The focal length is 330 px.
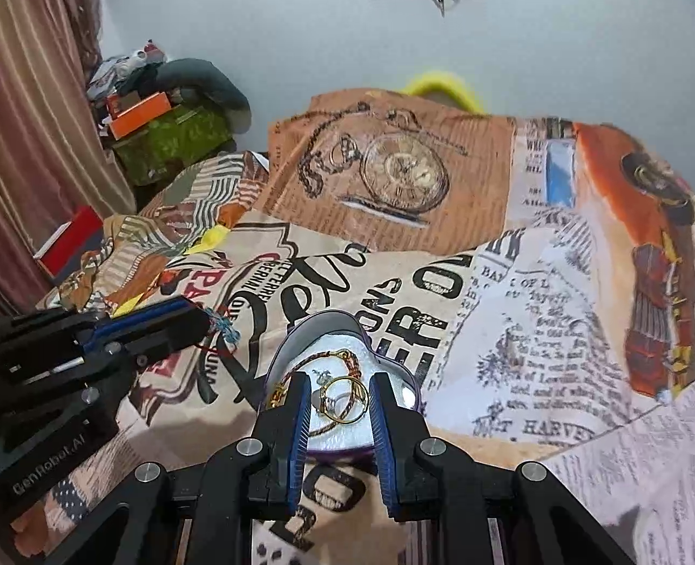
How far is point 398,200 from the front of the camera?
0.440 metres

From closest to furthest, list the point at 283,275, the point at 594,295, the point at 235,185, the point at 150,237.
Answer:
1. the point at 594,295
2. the point at 283,275
3. the point at 150,237
4. the point at 235,185

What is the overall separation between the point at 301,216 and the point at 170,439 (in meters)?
0.329

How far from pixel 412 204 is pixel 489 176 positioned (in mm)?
142

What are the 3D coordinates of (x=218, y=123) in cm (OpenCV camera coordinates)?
(-62.9, -80.0, 143.8)

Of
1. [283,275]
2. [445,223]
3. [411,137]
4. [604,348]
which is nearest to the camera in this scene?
[604,348]

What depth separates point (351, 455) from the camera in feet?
0.559

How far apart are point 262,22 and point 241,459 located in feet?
5.093

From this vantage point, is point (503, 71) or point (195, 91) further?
point (195, 91)

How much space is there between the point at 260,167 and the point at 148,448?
0.795m

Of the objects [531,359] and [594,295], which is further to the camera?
[594,295]

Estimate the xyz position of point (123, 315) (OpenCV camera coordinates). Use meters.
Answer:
(-0.102, 0.014, 0.127)

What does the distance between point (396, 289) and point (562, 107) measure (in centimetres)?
116.8

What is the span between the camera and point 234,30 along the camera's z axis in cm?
111.8

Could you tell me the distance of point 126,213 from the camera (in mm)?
1431

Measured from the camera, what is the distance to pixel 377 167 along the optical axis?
1.475 ft

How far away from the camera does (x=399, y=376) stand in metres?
0.197

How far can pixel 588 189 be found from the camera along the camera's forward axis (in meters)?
0.404

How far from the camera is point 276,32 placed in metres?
1.088

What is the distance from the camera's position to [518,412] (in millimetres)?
176

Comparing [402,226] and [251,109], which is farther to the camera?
[251,109]

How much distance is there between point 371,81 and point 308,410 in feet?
4.400

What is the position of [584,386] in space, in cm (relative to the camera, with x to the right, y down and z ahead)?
(15.0, 6.2, 16.4)
